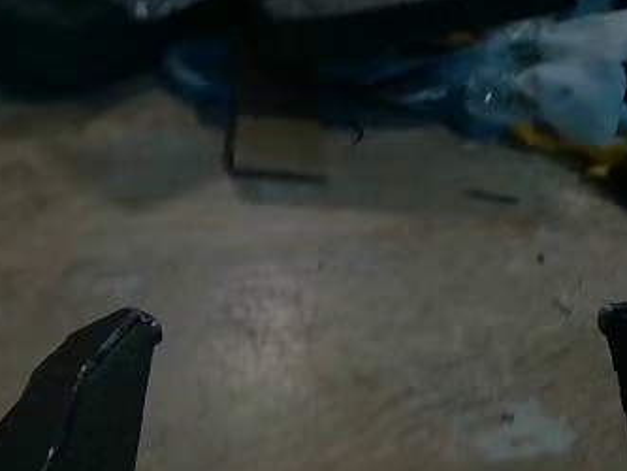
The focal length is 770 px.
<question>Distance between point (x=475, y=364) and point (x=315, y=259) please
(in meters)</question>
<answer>Approximately 0.068 m</answer>
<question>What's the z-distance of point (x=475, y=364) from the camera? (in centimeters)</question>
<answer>Approximately 24.7 cm</answer>
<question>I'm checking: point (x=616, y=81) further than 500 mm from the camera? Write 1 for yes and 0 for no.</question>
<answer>0</answer>
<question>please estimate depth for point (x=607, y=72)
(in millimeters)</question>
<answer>Approximately 356 mm</answer>
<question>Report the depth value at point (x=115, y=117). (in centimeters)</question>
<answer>Approximately 33.5 cm</answer>
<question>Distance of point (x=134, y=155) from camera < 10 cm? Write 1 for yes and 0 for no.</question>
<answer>0</answer>
